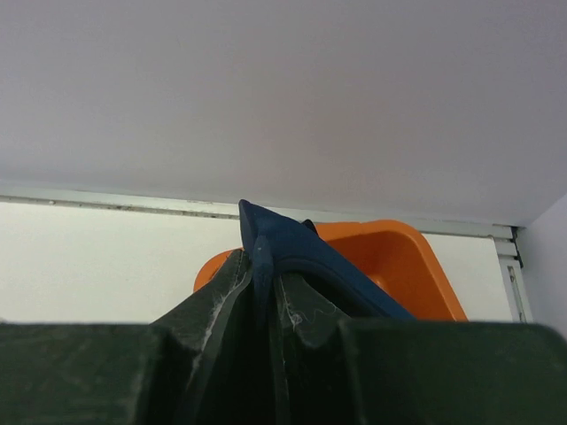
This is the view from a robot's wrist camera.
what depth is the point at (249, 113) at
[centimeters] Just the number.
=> 45.2
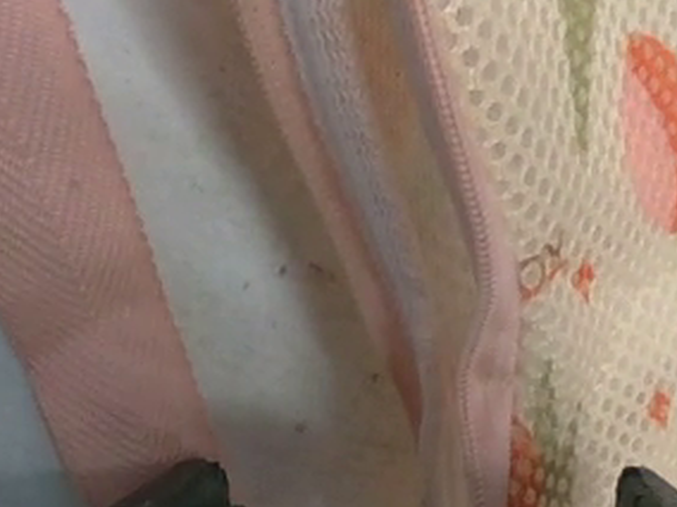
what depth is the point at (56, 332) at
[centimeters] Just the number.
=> 13.8
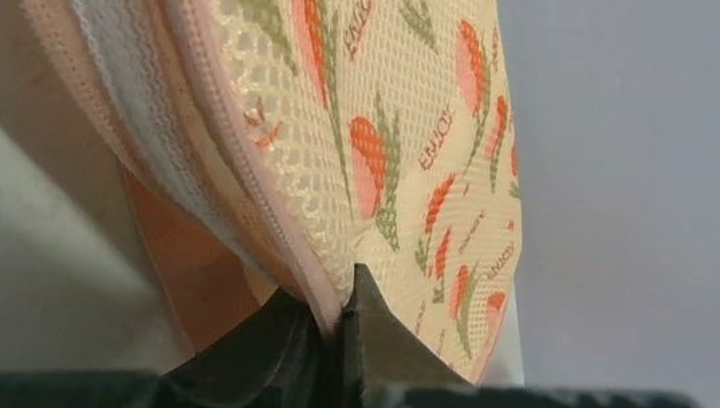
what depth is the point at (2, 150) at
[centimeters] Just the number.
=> 9.1
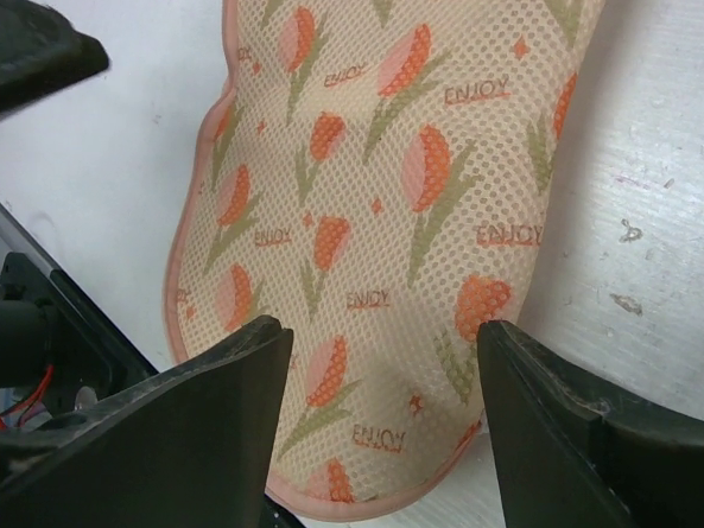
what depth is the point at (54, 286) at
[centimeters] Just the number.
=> 40.3
